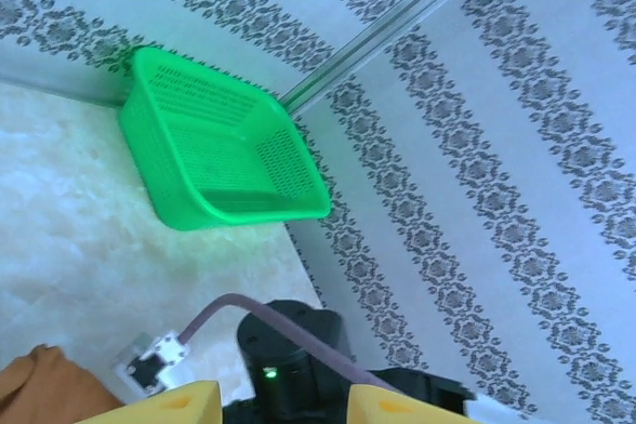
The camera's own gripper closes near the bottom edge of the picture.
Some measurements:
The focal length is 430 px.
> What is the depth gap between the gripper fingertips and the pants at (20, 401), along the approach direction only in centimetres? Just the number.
14.3
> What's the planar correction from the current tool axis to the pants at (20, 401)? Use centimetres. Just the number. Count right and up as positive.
[-18.2, -15.0]
